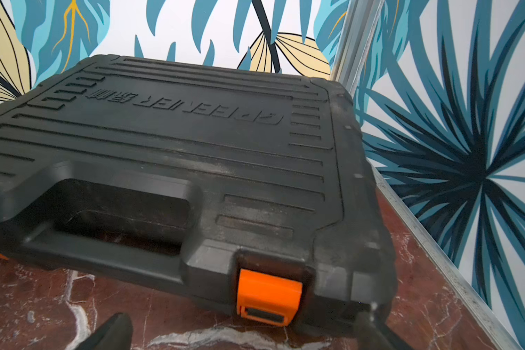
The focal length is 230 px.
From the hand camera's perspective, the tool case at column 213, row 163 is offset from the gripper centerline by 2.4 cm up.
The left-right offset of the tool case with respect to the end effector is 2.3 cm to the left.
Along the gripper's pointing direction, the tool case lies ahead of the fingertips by 11.0 cm.
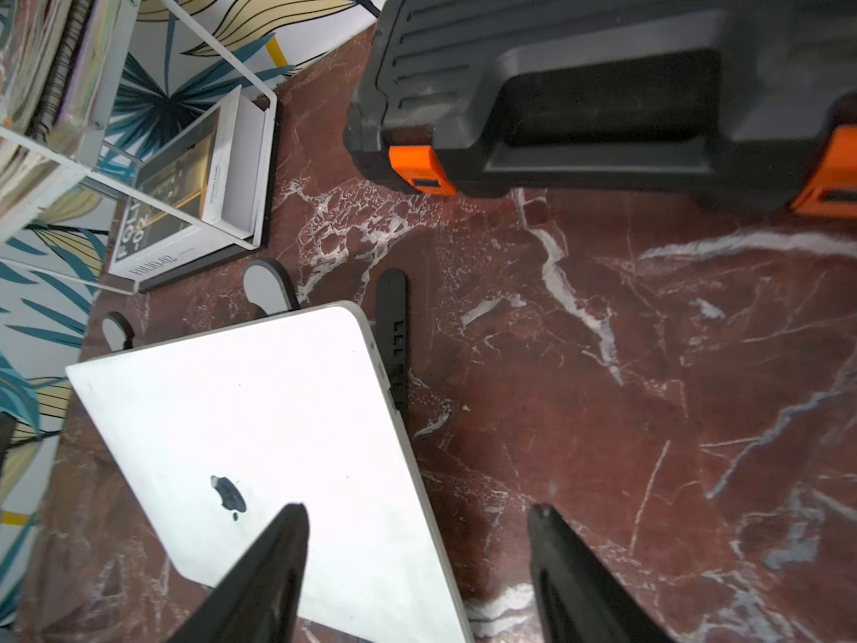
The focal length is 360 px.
From the hand camera's perspective, the tool case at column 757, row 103 is offset from the gripper centerline by 9.4 cm up.
The left-right offset of the tool case with respect to the end effector is 13.8 cm to the right.
Along the gripper's pointing direction, the tool case lies ahead of the fingertips by 10.6 cm.
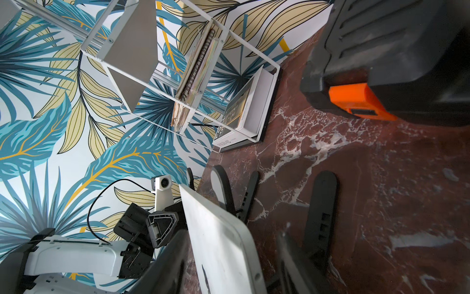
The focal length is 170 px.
From the hand camera's perspective, the black tool case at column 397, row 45 is offset from the gripper centerline by 9.3 cm up.
The left-right offset of the black tool case with respect to the end effector is 10.5 cm to the right.
Along the gripper's pointing direction, the black tool case lies ahead of the fingertips by 5.8 cm.
